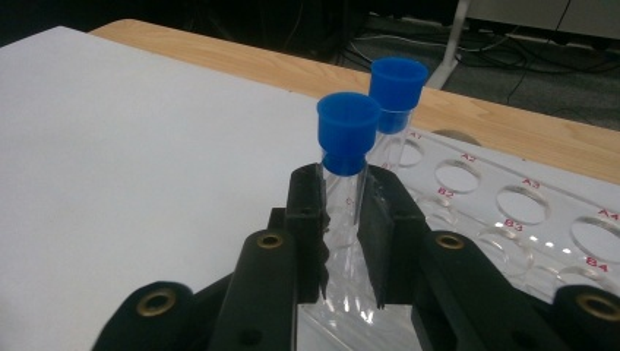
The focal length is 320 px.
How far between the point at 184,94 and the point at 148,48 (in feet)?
0.610

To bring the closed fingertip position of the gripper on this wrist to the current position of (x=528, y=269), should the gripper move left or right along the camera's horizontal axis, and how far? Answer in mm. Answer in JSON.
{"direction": "right", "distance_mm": 109}

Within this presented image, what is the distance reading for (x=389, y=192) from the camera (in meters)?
0.082

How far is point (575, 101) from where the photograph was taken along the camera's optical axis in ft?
4.231

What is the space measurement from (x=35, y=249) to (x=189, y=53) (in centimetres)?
30.6

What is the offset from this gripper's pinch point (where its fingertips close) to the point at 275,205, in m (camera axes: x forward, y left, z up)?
(0.097, 0.031, -0.014)

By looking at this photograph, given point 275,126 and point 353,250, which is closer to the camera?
point 353,250

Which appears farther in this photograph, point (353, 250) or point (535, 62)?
point (535, 62)

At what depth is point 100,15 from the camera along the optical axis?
1.132 metres

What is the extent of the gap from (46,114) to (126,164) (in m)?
0.130

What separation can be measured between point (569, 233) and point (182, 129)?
0.285 meters

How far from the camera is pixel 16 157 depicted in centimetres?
25.8

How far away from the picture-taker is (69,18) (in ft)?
3.433

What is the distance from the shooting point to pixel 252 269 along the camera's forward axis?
62 millimetres

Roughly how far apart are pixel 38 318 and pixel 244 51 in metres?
0.348

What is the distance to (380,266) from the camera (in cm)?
7.8

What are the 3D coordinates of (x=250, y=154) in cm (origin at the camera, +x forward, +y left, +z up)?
(24.6, 4.5, 1.6)

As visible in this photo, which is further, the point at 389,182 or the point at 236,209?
the point at 236,209

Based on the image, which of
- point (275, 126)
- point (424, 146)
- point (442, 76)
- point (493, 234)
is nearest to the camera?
point (493, 234)

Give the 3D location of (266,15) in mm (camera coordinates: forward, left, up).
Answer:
(1331, 179, 671)

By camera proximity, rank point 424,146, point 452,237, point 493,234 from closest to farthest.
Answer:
point 452,237 → point 493,234 → point 424,146

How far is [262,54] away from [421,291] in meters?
0.389

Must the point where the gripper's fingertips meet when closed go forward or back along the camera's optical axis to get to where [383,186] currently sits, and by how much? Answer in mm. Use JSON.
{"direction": "back", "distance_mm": 28}

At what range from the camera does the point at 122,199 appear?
0.721ft

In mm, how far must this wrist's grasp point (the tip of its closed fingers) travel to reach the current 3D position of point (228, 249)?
102

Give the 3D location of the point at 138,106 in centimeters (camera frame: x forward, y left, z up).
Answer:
(30.1, 16.3, 6.6)

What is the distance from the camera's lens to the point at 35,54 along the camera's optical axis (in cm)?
39.2
